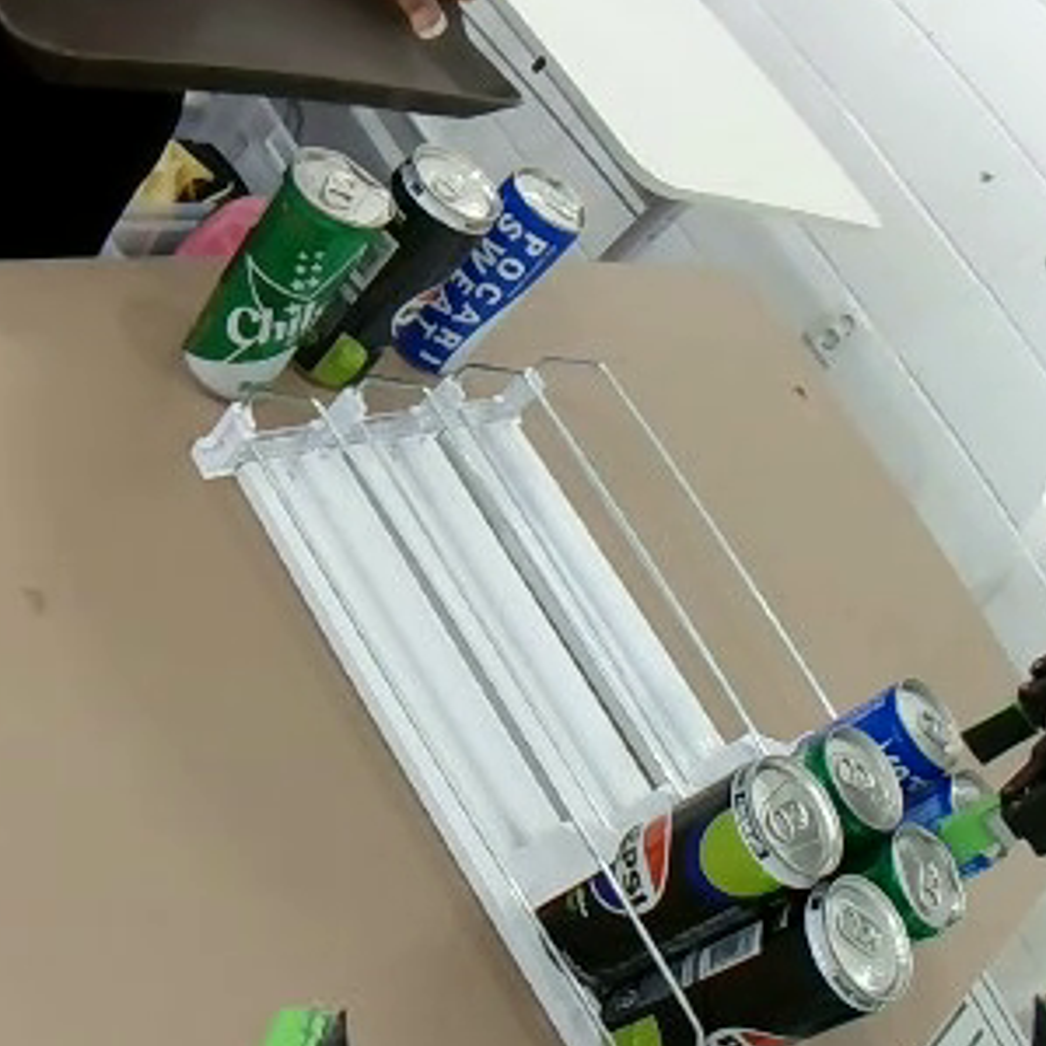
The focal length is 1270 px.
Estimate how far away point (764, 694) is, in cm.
78.5
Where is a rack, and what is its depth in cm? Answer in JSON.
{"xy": [547, 722], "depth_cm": 63.6}
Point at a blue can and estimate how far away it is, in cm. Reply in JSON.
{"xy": [904, 722], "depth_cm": 59.2}
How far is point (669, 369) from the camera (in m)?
0.923
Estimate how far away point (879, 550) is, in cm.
99.5
